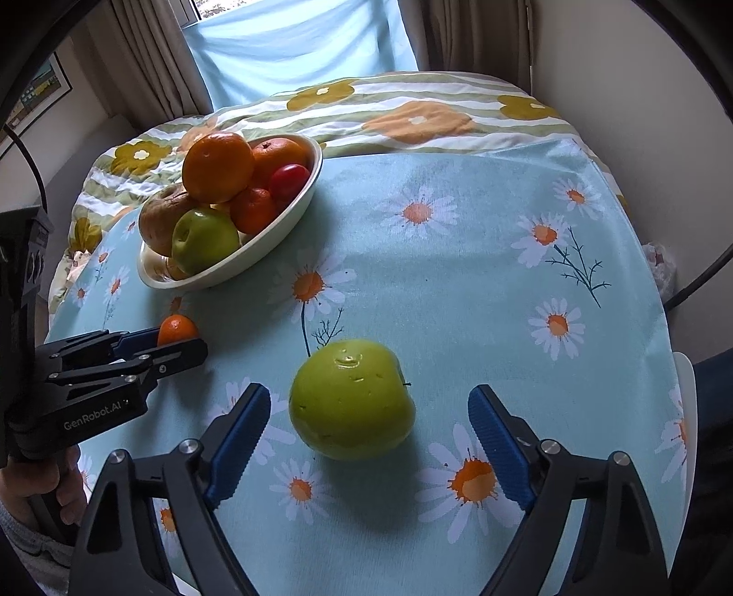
> What depth would a depth sensor at the camera report for the spot at 243,316 (cm)? Answer in JSON.
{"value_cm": 18.4}
> Depth of the spot at 288,348 from the viewer (cm)? Answer in JSON.
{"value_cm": 16.6}
> what is distance of the spot at 221,311 to the camera
Report lengths in cm. Answer in JSON.
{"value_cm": 19.0}
